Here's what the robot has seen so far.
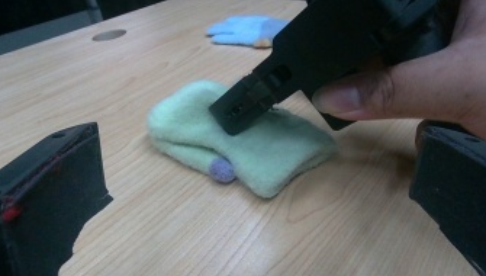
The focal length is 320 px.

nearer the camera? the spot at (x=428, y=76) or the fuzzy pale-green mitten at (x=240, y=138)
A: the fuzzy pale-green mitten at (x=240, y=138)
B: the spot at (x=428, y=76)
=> B: the spot at (x=428, y=76)
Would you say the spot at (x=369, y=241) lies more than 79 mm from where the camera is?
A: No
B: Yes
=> B: Yes
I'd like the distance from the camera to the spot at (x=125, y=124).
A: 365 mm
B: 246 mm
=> B: 246 mm
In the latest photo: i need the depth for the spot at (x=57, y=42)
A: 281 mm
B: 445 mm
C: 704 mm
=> B: 445 mm
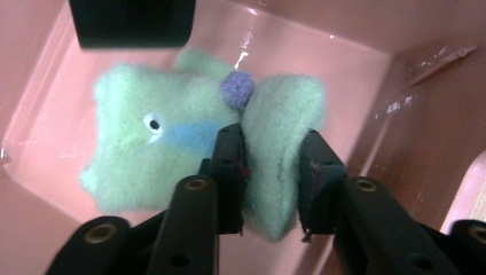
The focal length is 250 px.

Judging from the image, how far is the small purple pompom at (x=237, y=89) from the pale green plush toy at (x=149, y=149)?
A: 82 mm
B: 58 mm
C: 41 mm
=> C: 41 mm
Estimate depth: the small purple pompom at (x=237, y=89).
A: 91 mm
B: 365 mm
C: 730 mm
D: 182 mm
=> A: 91 mm
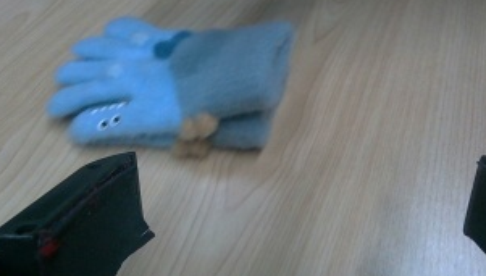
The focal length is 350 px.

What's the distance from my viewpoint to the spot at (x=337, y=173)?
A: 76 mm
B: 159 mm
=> B: 159 mm
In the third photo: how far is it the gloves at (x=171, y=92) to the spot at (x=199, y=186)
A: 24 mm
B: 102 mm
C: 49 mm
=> C: 49 mm
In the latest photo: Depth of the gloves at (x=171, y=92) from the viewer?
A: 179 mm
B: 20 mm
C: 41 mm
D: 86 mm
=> A: 179 mm
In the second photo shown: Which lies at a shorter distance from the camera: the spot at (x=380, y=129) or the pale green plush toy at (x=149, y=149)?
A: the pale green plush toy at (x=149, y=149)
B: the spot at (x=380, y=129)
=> A: the pale green plush toy at (x=149, y=149)
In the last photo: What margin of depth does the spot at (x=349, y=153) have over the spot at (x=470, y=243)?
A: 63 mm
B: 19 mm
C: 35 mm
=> C: 35 mm
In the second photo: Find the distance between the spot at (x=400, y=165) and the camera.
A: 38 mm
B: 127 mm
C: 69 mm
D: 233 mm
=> B: 127 mm
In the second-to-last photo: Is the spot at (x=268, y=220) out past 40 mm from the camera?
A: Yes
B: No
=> A: Yes
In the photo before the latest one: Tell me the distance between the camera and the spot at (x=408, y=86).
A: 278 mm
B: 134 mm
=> B: 134 mm
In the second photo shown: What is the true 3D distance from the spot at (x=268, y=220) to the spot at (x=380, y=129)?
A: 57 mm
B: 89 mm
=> B: 89 mm
